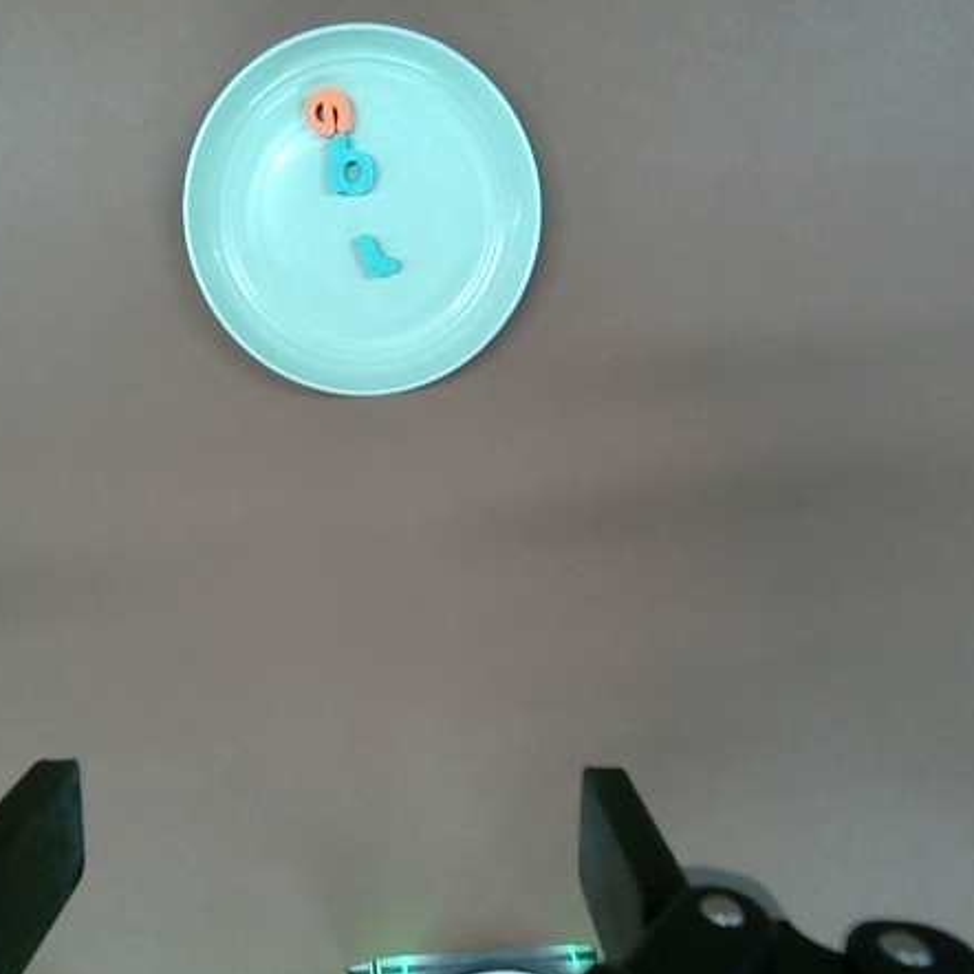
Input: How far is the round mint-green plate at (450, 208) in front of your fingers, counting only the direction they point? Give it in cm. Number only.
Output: 34.9
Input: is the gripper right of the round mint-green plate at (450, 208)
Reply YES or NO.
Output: NO
